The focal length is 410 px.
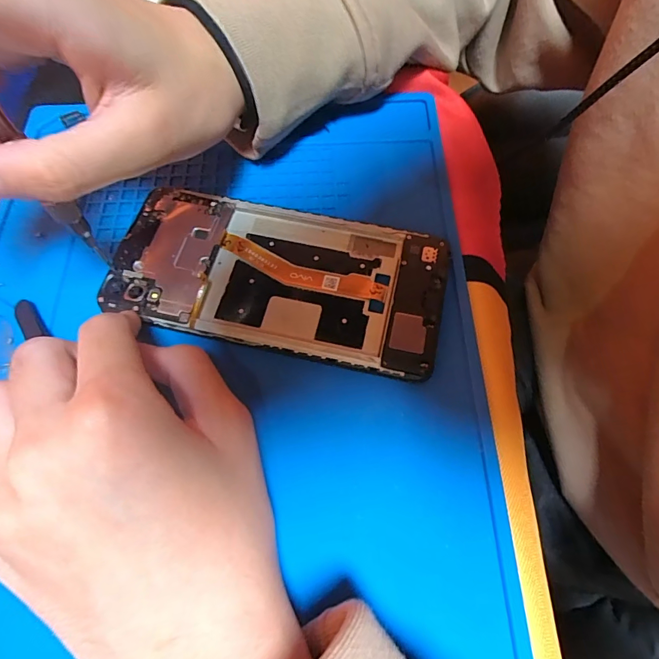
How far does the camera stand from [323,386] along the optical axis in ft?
0.56

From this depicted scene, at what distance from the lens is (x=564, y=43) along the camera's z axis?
0.26 metres

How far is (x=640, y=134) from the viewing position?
0.23 m

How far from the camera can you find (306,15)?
0.18m

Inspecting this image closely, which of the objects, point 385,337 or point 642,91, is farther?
point 642,91

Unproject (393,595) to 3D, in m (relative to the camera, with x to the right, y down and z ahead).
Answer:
(0.022, 0.092, 0.143)

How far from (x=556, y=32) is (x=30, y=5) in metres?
0.29

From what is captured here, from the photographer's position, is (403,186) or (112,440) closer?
(112,440)

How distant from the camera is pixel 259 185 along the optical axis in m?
0.21

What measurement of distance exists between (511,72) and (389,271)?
21.7 cm

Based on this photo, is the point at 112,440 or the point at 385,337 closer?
the point at 112,440

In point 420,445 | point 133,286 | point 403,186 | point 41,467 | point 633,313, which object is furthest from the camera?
point 633,313

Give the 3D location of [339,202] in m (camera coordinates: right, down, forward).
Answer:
(0.005, -0.065, 0.207)

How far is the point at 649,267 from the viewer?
277 millimetres

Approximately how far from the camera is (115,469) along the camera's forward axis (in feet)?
0.35

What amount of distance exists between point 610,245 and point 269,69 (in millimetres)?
262

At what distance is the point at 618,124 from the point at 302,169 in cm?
19.7

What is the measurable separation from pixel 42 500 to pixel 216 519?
4.3 cm

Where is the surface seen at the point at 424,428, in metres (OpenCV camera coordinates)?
(0.038, 0.039, 0.163)

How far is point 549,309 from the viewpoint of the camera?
33.7 centimetres

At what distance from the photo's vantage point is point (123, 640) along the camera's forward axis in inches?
4.29

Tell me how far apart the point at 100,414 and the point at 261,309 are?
87mm

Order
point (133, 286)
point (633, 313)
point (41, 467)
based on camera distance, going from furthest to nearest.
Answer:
point (633, 313)
point (133, 286)
point (41, 467)
